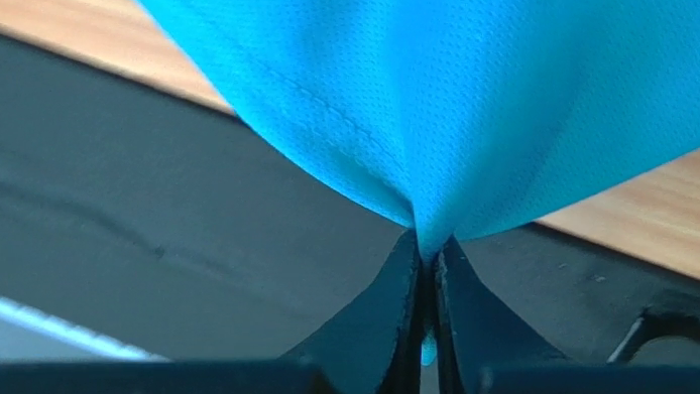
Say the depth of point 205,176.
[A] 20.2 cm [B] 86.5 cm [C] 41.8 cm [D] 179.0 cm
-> [A] 20.2 cm
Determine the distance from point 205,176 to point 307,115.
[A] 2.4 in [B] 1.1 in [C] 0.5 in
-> [A] 2.4 in
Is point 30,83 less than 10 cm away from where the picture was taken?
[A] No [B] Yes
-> [A] No
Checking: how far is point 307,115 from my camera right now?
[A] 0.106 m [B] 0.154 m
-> [B] 0.154 m
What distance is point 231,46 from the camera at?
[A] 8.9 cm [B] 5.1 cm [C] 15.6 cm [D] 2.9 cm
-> [C] 15.6 cm
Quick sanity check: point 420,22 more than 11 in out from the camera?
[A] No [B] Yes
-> [A] No
